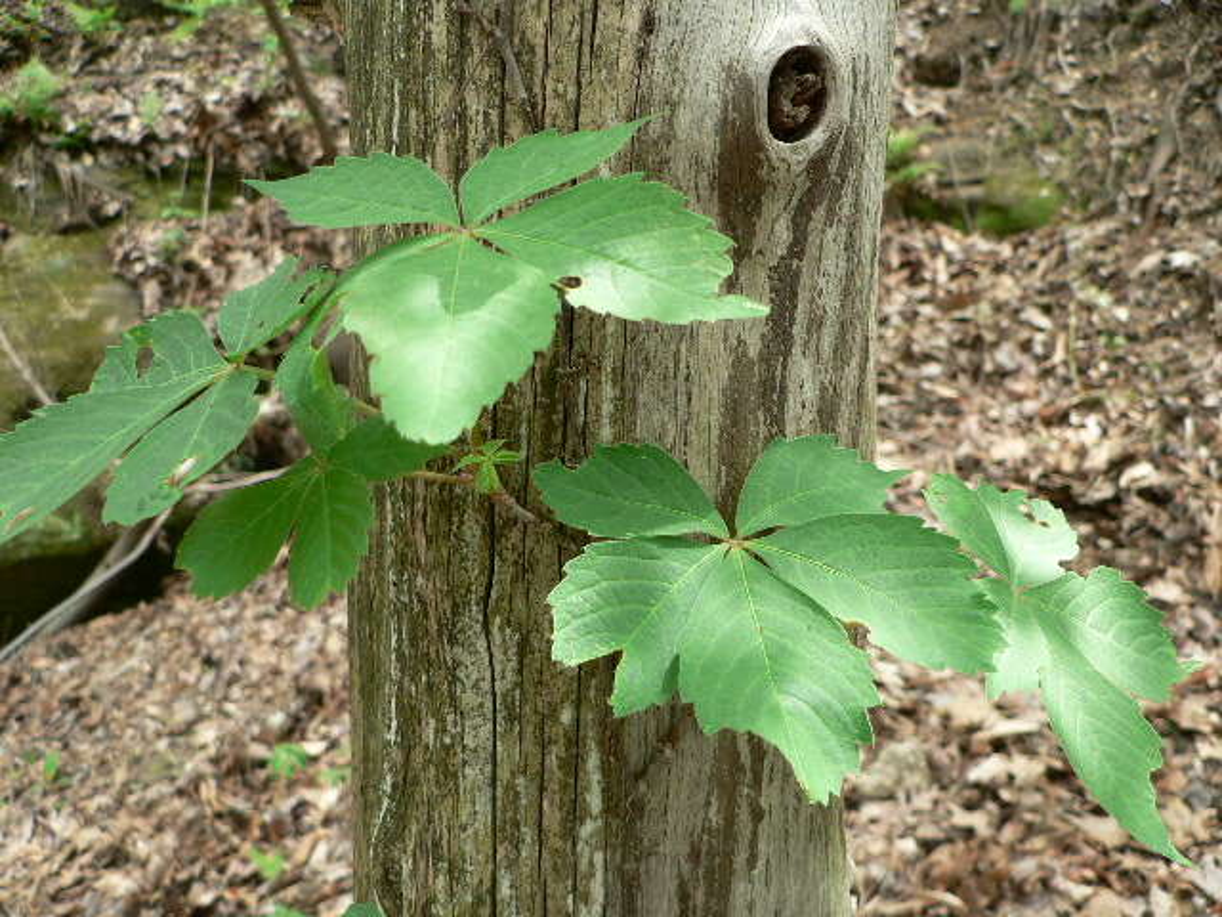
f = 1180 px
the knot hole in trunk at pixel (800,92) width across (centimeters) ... 2
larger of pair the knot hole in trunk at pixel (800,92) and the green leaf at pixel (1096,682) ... green leaf
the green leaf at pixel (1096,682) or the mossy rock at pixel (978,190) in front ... green leaf
